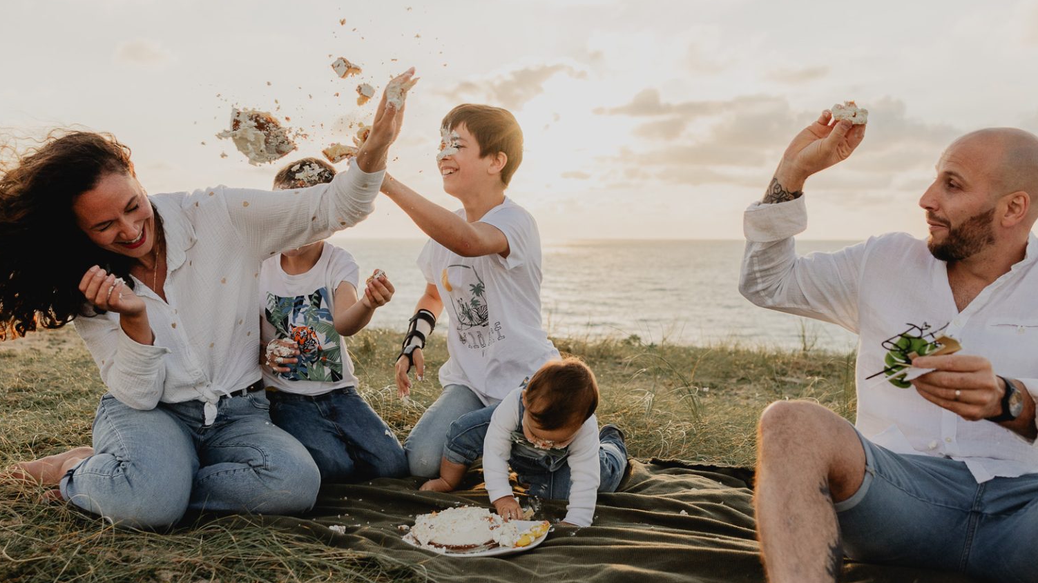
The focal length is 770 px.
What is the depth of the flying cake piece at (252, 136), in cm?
343.0
